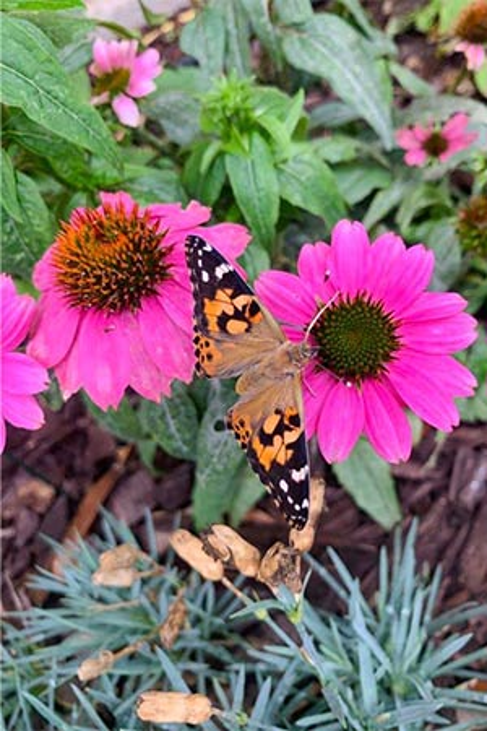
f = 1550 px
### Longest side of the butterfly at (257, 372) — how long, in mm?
58 millimetres

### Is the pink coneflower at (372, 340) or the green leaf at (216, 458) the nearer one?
the pink coneflower

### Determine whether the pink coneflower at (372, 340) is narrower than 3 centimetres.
no

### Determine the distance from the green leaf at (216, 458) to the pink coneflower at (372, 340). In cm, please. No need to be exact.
9 centimetres

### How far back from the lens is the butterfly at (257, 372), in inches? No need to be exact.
12 inches

